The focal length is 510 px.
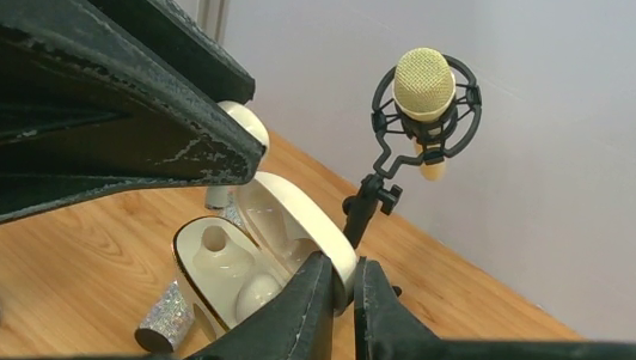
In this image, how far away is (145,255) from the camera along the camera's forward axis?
0.567m

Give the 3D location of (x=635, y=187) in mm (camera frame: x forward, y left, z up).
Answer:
(538, -353, -8)

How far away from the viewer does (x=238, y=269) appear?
5.79 inches

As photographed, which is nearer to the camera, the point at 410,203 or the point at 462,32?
the point at 462,32

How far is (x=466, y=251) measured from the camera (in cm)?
69.6

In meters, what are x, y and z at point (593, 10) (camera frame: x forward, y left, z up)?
(0.507, -0.283, 0.174)

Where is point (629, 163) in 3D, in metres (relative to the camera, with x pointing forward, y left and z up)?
(0.534, -0.343, 0.019)

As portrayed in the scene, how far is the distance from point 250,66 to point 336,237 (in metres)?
0.699

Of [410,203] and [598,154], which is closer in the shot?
[598,154]

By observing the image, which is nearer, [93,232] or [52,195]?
[52,195]

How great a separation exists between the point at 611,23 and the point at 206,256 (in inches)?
20.29

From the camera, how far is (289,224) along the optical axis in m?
0.147

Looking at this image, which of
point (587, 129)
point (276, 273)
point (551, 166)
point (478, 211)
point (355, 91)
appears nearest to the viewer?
point (276, 273)

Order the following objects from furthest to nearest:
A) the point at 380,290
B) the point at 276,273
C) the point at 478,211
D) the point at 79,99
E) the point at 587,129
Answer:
1. the point at 478,211
2. the point at 587,129
3. the point at 276,273
4. the point at 380,290
5. the point at 79,99

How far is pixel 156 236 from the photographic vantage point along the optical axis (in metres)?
0.594

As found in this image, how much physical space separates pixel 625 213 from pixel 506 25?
0.831 feet

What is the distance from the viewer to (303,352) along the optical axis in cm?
8.0

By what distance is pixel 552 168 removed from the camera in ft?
1.922

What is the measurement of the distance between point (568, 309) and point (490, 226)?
147mm

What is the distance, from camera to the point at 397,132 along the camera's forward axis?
46.1 cm

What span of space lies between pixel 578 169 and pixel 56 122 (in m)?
0.588

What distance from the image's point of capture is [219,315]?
142 mm

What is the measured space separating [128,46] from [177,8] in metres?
0.026
